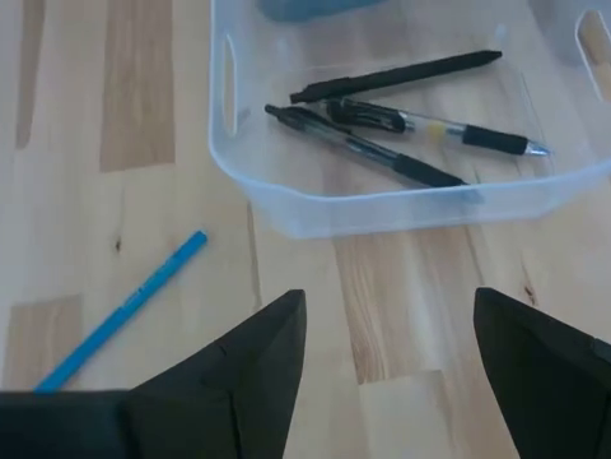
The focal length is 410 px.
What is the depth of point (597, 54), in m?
0.291
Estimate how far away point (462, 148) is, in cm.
25.9
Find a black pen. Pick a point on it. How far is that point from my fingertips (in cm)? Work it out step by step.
Where the fingertips would meet: pixel (390, 303), depth ~ 10.9 cm
Black pen: pixel (295, 116), depth ~ 26.0 cm
Forward = object depth - fingertip depth = 26.0 - 10.9 = 15.1 cm
Right of the fingertips ~ -4.5 cm
Down from the fingertips ~ -9.1 cm
Distance = sqrt(forward**2 + right**2 + down**2) = sqrt(15.1**2 + (-4.5)**2 + (-9.1)**2) = 18.2 cm
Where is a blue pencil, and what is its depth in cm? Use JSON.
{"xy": [115, 320], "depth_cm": 21.3}
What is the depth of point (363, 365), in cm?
21.1
